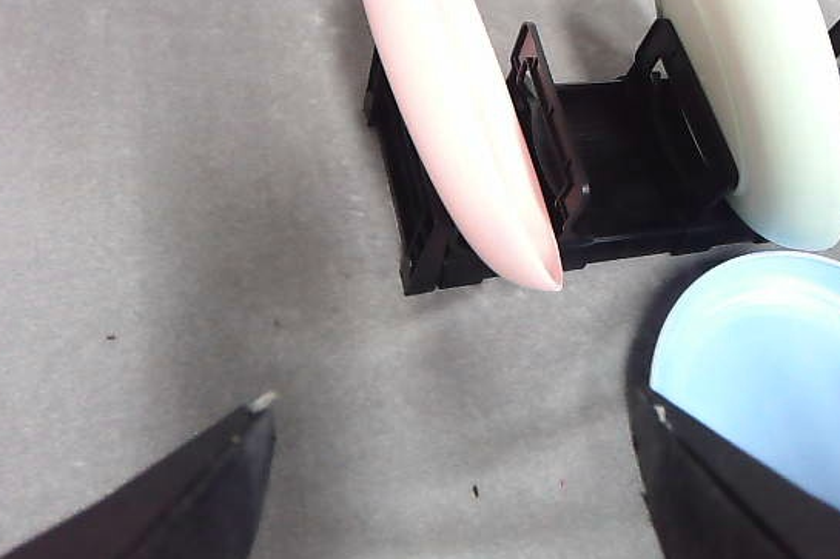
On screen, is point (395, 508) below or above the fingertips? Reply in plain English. Point (395, 508) appears below the fingertips in the image.
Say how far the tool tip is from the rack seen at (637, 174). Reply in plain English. That's about 12.8 inches.
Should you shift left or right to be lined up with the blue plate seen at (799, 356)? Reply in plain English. That's right.
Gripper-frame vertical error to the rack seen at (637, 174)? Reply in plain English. The up/down move of the end effector in its own frame that lines it up with the rack seen at (637, 174) is 1.4 inches down.
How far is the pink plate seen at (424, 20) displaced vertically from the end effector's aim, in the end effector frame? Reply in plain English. That's 2.3 inches up, gripper frame.
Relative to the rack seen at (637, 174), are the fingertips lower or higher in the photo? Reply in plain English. In the photo, the fingertips appear lower than the rack seen at (637, 174).
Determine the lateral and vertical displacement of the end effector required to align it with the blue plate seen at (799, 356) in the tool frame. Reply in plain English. Move the gripper 7.6 inches right and 5.0 inches down.
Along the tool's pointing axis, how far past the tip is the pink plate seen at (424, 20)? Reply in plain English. Estimated 5.6 inches.
